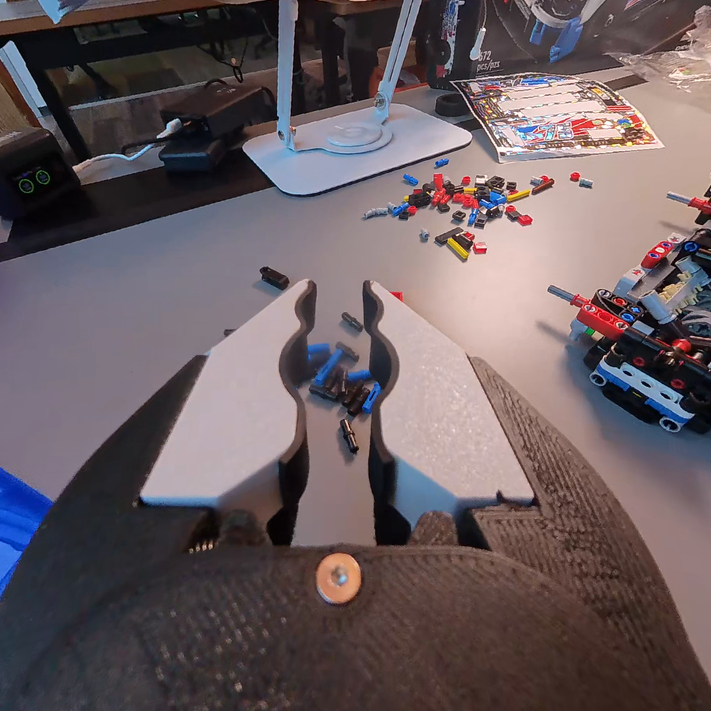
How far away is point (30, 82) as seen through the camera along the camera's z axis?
2.494 meters

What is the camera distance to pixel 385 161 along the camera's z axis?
369 millimetres

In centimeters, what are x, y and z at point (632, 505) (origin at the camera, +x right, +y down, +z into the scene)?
(11.3, 6.0, 16.7)

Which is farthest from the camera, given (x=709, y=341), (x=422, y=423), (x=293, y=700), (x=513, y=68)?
(x=513, y=68)

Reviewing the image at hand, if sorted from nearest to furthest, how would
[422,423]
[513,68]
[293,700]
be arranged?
[293,700] < [422,423] < [513,68]

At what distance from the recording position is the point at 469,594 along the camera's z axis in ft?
0.173

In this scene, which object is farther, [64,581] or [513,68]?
[513,68]

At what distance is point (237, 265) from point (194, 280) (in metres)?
0.033

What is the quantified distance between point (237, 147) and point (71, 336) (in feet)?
0.983

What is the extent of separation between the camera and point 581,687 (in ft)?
0.152

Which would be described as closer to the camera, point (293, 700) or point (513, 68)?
point (293, 700)

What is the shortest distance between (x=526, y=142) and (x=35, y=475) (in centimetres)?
46.3

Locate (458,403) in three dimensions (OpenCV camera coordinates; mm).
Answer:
(22, 10, 84)

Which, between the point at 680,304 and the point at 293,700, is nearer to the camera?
the point at 293,700

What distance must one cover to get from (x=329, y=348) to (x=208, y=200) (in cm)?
22.8

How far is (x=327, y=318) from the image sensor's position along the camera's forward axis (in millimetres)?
241

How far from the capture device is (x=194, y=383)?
3.39 inches

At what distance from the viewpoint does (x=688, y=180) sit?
0.323 metres

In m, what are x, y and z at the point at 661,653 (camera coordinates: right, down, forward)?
(0.038, 0.036, 0.053)

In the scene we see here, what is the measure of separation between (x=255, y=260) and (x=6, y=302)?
0.182 m

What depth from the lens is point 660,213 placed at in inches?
11.64

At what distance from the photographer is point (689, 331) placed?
185 millimetres
